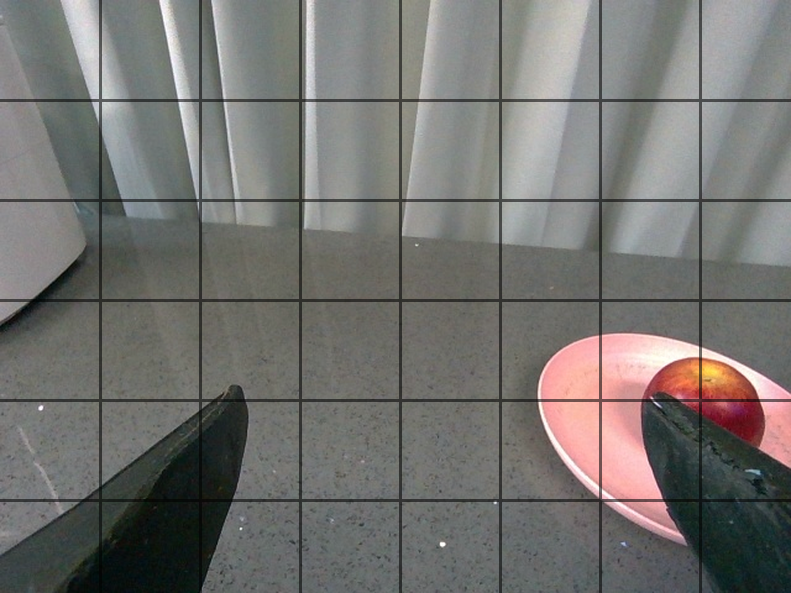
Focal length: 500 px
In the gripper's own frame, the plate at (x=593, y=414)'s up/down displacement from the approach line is 23cm down.
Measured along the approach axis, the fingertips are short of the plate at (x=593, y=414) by 24cm.
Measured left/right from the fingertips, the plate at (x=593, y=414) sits 16cm to the right.
